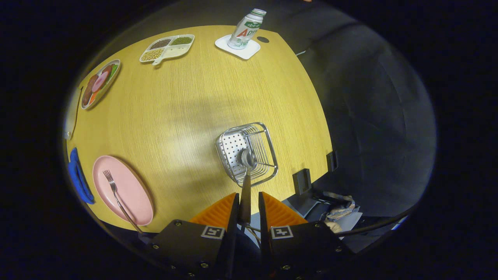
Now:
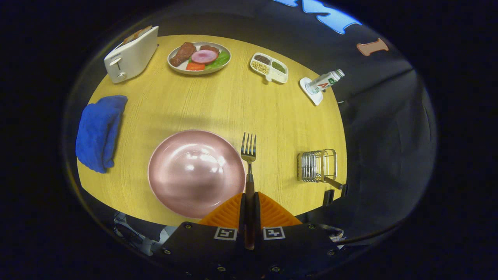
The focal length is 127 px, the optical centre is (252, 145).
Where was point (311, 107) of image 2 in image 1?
[237, 64]
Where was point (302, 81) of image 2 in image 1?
[222, 39]
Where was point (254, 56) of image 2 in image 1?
[149, 47]
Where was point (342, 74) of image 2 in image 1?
[263, 13]
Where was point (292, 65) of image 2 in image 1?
[208, 29]
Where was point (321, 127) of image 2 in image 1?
[260, 85]
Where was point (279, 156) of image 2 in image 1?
[186, 152]
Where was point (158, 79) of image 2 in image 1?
out of view
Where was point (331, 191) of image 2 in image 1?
[306, 172]
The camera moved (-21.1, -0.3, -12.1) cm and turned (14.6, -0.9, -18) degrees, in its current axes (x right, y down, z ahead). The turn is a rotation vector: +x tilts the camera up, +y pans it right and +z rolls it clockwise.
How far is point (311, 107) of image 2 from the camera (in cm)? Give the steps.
Match in image 1: (237, 64)
Lens distortion: too large to triangulate
Depth ~ 46.1 cm
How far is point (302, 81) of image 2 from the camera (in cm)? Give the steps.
Match in image 1: (222, 39)
Lens distortion: too large to triangulate
Depth ~ 47.9 cm
